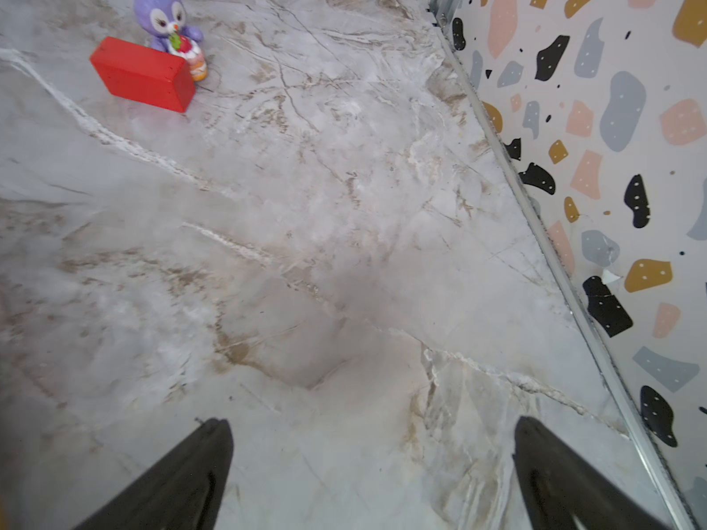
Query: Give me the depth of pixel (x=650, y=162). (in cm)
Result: 24.2
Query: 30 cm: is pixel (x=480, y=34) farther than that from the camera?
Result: Yes.
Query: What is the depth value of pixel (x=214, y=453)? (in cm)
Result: 9.3
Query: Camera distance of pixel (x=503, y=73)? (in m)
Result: 0.367
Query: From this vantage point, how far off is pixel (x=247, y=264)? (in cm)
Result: 22.4
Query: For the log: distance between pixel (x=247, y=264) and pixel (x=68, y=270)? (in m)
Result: 0.108
